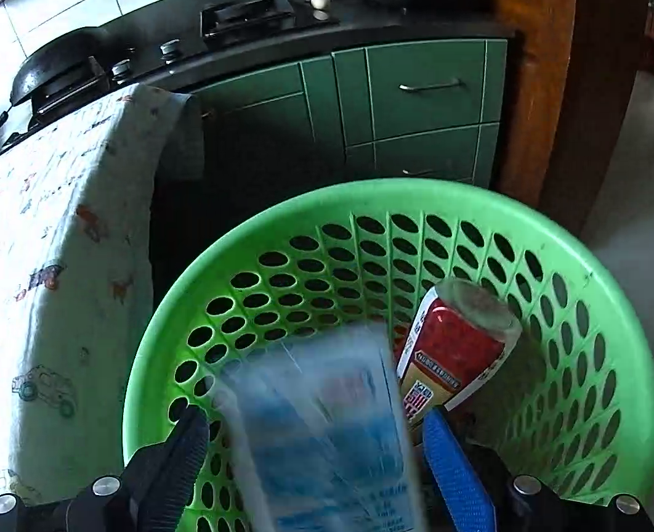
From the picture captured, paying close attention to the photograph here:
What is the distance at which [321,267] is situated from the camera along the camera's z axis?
0.273 meters

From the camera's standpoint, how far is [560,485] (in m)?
0.165

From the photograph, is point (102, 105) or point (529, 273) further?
point (102, 105)

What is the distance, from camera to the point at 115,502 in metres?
0.061

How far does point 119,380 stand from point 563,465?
1.033 feet

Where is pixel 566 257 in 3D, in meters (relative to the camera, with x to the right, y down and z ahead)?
(0.142, -0.009, 0.192)

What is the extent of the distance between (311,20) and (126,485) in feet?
2.657

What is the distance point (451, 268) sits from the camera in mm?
268

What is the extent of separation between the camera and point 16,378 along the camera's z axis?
15.9 cm

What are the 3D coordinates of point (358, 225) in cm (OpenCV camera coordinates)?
(2.1, -2.8, 25.6)

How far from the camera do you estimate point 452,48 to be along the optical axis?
2.086ft

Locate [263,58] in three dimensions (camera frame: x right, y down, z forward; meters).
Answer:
(-0.105, -0.364, 0.583)

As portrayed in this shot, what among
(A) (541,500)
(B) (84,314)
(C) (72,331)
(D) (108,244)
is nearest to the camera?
(A) (541,500)

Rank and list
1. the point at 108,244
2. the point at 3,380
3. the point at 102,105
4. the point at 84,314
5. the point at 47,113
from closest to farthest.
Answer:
the point at 3,380 < the point at 84,314 < the point at 108,244 < the point at 102,105 < the point at 47,113

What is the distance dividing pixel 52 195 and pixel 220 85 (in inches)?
15.36

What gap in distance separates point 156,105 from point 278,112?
0.750ft

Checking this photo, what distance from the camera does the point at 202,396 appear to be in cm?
20.7

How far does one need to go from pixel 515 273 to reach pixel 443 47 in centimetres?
60.3

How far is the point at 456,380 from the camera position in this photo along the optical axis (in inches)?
8.50

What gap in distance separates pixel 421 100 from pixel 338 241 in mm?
586

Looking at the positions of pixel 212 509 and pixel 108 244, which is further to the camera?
pixel 108 244

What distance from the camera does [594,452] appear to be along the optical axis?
5.77 inches

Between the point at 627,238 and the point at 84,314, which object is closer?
the point at 84,314
